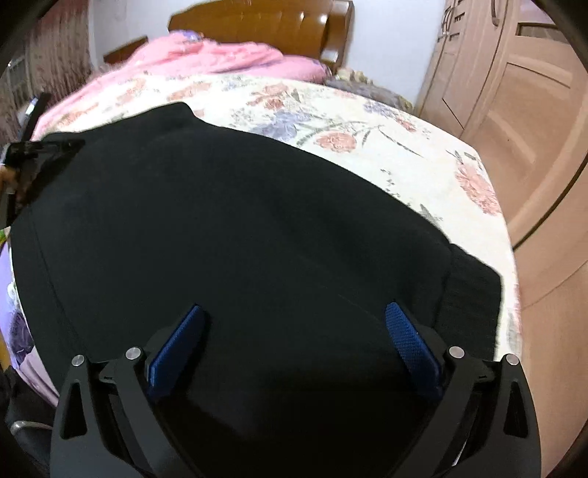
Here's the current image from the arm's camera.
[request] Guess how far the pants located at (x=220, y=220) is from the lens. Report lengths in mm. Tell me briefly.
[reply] The pants located at (x=220, y=220) sits 135 mm from the camera.
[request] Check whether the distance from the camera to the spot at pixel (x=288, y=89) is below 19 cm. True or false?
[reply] false
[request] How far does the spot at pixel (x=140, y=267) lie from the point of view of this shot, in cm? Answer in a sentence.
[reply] From the lens, the spot at pixel (x=140, y=267) is about 11.4 cm away.
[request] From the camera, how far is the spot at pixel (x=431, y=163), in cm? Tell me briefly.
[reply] The depth of the spot at pixel (x=431, y=163) is 24.5 cm.
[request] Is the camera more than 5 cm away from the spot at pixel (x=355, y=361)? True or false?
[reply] true
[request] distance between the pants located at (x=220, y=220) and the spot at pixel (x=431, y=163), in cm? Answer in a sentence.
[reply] Taking depth into account, the pants located at (x=220, y=220) and the spot at pixel (x=431, y=163) are 26.6 cm apart.
